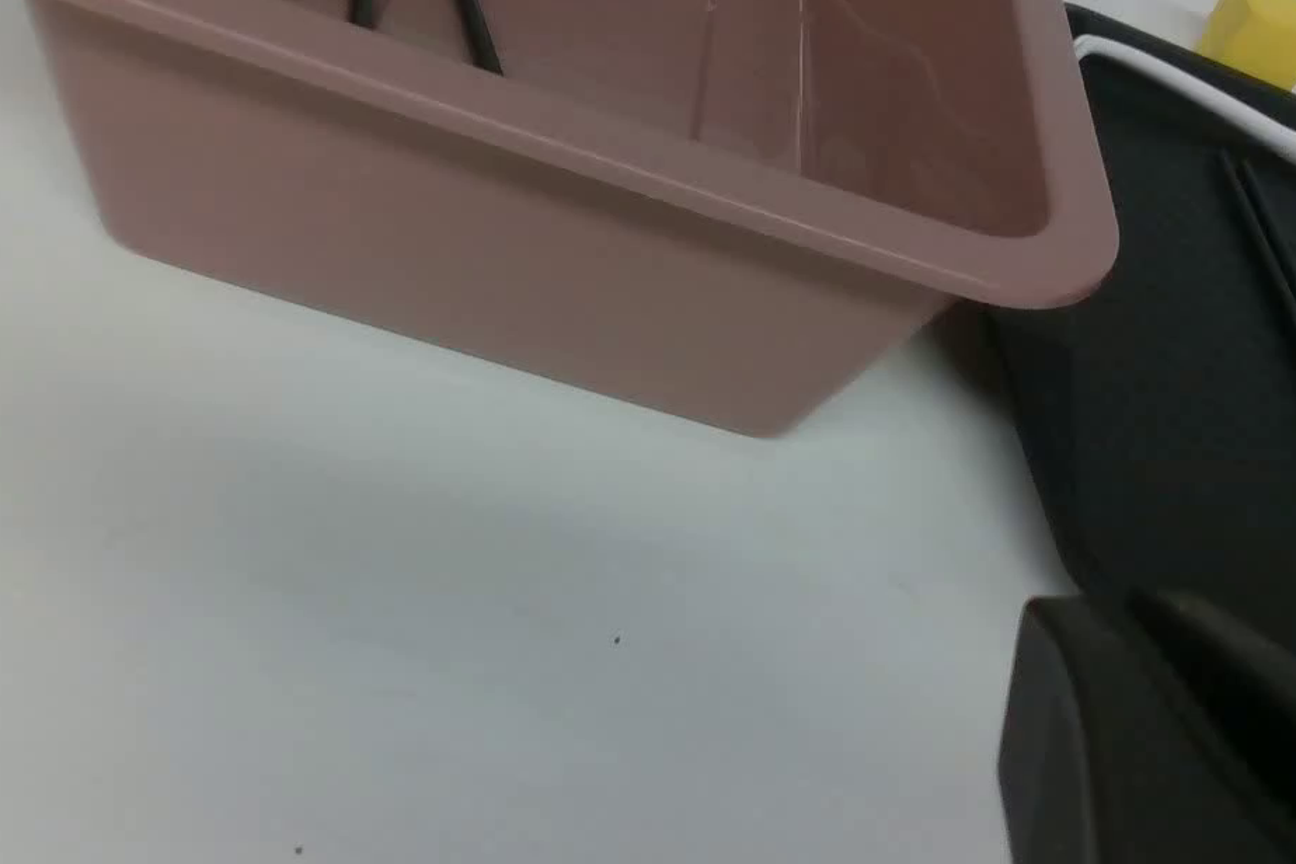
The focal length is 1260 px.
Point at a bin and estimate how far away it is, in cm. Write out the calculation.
Pixel: (493, 233)
Endpoints: (76, 145), (1096, 145)
Apparent size = 1096 - 76 = 1020 px
Physical size ≈ 20.1 cm
Distance = focal length × physical size / apparent size = 1260 × 20.1 / 1020 = 24.8 cm
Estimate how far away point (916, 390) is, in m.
0.326
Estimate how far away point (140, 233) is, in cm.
26.6
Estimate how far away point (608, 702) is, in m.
0.237
